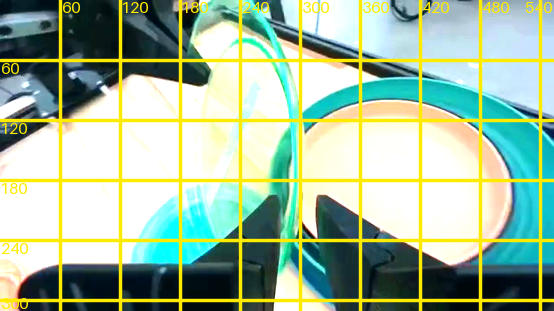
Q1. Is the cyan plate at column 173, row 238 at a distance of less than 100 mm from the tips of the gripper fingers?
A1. No.

